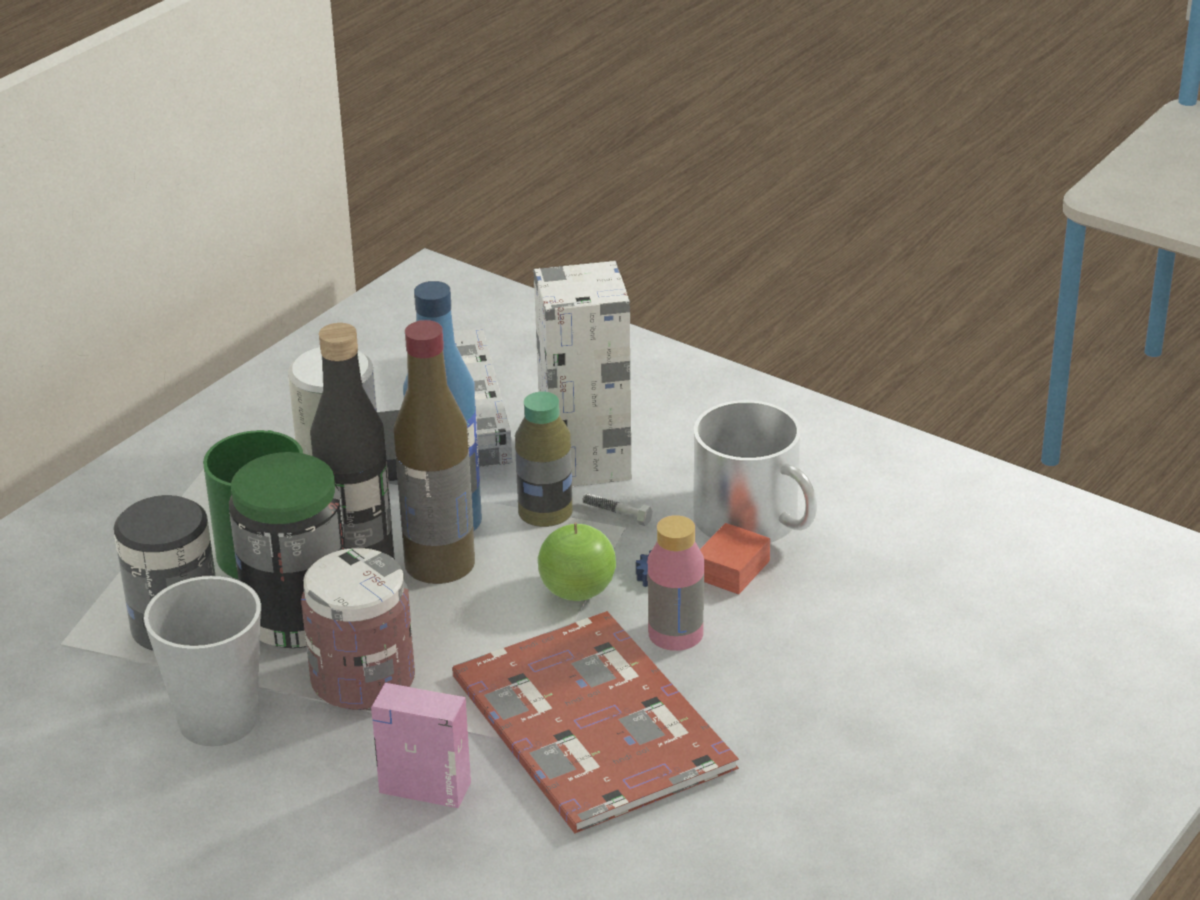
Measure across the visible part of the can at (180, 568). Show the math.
Physical span ≈ 7.2 cm
Edges: (122, 578), (213, 563)
Apparent span = sqrt((213 - 122)^2 + (578 - 563)^2) = 92 px
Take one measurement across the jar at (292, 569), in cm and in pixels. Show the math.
Physical span ≈ 15.8 cm
Edges: (278, 453), (302, 647)
Apparent span = sqrt((302 - 278)^2 + (647 - 453)^2) = 195 px
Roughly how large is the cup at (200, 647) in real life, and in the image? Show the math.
Physical span ≈ 12.8 cm
Edges: (198, 744), (203, 577)
Apparent span = sqrt((203 - 198)^2 + (744 - 577)^2) = 167 px
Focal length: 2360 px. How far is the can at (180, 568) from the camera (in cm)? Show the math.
Depth = focal length * physical span / apparent span = 2360 * 7.2 / 92 = 184.7 cm
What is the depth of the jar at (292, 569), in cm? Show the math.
Depth = focal length * physical span / apparent span = 2360 * 15.8 / 195 = 191.2 cm
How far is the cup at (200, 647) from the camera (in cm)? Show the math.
Depth = focal length * physical span / apparent span = 2360 * 12.8 / 167 = 180.9 cm
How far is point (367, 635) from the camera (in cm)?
179.3
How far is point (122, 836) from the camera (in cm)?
173.2
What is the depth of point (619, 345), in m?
2.011
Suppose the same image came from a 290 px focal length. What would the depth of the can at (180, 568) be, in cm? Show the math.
Depth = focal length * physical span / apparent span = 290 * 7.2 / 92 = 22.7 cm
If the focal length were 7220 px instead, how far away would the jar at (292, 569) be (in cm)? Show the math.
Depth = focal length * physical span / apparent span = 7220 * 15.8 / 195 = 585.0 cm
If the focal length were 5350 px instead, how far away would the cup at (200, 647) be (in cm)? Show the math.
Depth = focal length * physical span / apparent span = 5350 * 12.8 / 167 = 410.1 cm
